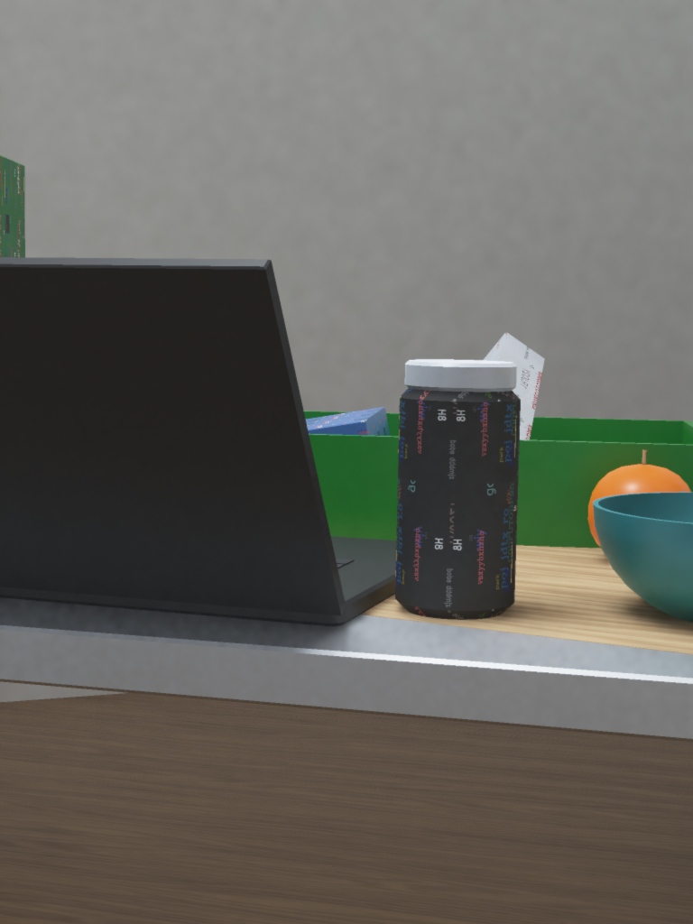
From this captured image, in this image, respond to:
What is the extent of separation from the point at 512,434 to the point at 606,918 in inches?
76.54

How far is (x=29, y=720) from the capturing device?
12.159 ft

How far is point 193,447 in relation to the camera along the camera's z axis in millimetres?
737

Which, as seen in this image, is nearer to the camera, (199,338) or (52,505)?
(199,338)

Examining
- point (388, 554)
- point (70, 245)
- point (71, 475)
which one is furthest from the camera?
point (70, 245)

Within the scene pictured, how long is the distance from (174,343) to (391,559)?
11.12 inches

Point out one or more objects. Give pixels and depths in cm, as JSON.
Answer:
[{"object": "laptop", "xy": [165, 447], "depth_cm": 74.2}]

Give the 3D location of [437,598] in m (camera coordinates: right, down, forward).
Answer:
(0.048, 0.073, 0.807)

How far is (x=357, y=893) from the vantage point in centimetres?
264.1

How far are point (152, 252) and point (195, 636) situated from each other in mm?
3228

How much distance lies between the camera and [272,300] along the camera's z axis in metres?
0.668

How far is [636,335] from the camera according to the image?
4.433 m

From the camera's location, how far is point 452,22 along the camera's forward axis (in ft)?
13.550

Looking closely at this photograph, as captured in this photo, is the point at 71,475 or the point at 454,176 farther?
the point at 454,176

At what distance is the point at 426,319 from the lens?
418.9cm

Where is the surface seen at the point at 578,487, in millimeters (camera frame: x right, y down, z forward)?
(164, 18, 1070)

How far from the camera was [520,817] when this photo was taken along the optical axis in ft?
10.043

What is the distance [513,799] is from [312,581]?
2514mm
